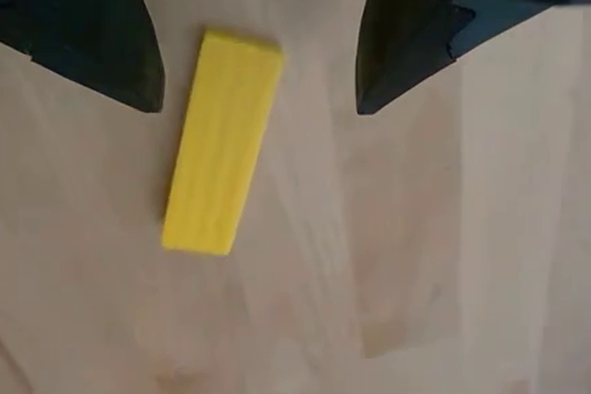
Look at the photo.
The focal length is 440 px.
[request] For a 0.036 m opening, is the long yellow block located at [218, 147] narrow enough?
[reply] Yep.
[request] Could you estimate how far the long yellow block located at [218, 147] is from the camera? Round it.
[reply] About 0.14 m.
